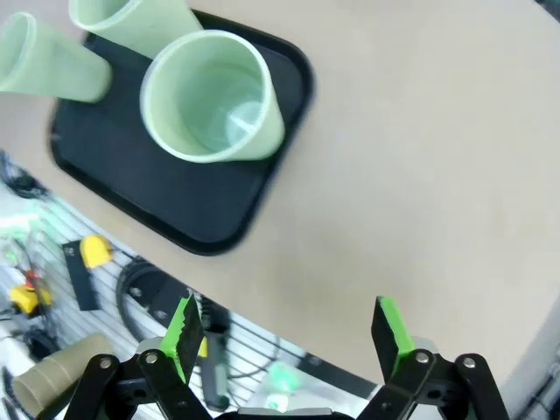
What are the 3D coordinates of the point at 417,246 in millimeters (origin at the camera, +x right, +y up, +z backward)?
(152, -31, -338)

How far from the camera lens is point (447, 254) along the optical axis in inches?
13.19

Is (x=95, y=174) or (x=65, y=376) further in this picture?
(x=65, y=376)

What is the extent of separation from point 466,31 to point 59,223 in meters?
0.790

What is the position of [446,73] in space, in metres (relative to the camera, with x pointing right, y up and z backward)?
(0.189, 0.168, -0.309)

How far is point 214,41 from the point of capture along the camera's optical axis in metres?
0.188

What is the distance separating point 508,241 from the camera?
32.2 centimetres

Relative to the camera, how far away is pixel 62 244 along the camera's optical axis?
54.5cm

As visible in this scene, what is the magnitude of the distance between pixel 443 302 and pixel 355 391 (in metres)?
0.281

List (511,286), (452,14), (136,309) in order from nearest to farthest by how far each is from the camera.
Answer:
(452,14)
(511,286)
(136,309)

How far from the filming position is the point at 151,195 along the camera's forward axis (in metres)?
0.364

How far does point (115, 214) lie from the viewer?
1.232 ft

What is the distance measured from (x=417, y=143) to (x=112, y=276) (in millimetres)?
570

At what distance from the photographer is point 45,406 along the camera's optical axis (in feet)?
1.119

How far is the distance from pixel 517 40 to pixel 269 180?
0.378 meters

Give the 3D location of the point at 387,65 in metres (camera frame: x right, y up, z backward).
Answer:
(0.116, 0.173, -0.317)

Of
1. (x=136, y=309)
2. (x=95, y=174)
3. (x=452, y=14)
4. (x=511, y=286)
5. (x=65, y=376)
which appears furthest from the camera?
(x=136, y=309)

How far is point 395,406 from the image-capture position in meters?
0.070

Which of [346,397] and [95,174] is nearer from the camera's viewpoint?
[95,174]

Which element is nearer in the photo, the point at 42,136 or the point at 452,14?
the point at 452,14

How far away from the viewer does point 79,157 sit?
14.65 inches

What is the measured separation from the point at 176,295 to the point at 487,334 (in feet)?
1.627

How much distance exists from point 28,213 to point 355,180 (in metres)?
0.684
